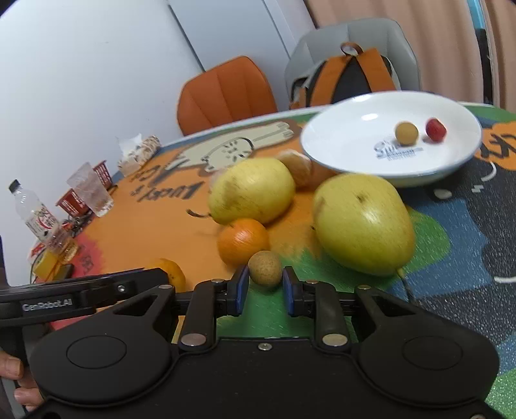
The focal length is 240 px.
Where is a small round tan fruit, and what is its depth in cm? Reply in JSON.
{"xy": [266, 269], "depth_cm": 14.8}
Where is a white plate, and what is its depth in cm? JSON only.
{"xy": [350, 137], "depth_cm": 27.9}
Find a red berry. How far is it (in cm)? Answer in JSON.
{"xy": [436, 130], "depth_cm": 20.3}
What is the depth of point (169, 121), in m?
1.023
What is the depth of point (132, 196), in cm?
48.1
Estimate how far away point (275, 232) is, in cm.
22.5
